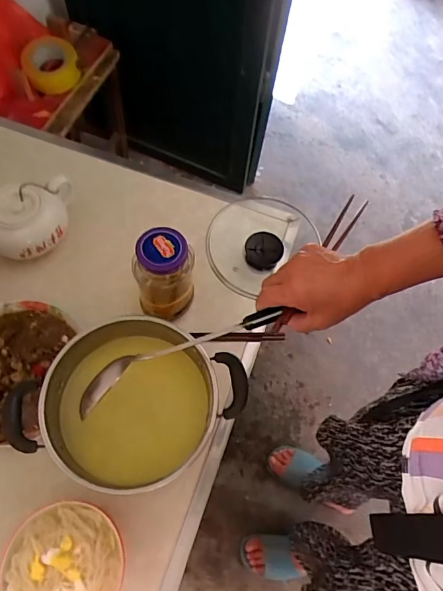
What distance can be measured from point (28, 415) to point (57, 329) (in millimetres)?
140

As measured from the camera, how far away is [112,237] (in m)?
0.829

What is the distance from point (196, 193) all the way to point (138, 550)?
2.088 feet

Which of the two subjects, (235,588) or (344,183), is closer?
(235,588)

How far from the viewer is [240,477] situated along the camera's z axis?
1.118m

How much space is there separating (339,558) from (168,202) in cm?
70.4

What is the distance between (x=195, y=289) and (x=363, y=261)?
376 mm

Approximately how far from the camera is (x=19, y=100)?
1074 millimetres

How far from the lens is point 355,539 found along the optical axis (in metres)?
1.084

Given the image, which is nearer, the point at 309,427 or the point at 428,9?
the point at 309,427

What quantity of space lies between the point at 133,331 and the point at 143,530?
0.910ft

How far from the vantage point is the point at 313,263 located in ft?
1.474

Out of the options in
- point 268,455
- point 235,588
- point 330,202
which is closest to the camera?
point 235,588

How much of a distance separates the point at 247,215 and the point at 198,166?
2.604 feet

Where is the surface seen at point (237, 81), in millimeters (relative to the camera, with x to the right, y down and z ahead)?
(46, -603, 1210)

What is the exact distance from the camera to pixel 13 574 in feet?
1.651

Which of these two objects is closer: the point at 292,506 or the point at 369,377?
the point at 292,506

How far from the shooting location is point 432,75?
1.833 m

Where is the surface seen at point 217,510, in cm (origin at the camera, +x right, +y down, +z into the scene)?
(-1.1, 53.5, 106.5)

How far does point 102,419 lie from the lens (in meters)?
0.572

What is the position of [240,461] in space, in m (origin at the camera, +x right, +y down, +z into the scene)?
(0.050, 0.439, 1.137)

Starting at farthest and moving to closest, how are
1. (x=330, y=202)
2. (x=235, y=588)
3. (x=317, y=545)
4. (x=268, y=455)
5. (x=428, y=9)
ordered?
(x=428, y=9) → (x=330, y=202) → (x=268, y=455) → (x=235, y=588) → (x=317, y=545)

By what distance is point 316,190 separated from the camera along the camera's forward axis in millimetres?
1564
